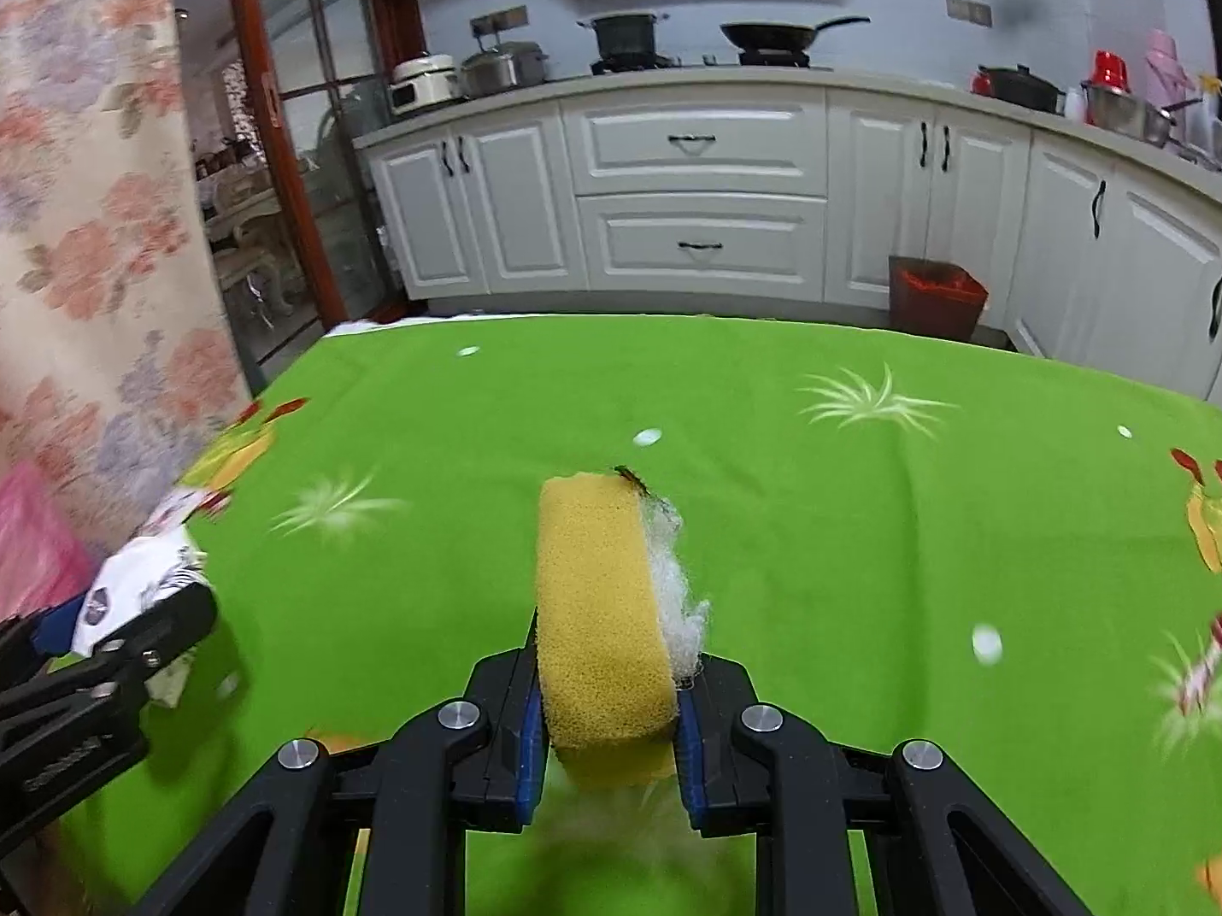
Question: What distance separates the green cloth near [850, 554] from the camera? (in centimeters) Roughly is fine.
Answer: 17 centimeters

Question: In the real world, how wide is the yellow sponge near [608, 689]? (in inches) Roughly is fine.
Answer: 1 inch

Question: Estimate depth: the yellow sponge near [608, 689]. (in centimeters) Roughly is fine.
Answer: 9 centimeters

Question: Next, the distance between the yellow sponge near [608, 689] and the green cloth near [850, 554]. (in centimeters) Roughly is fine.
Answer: 12 centimeters

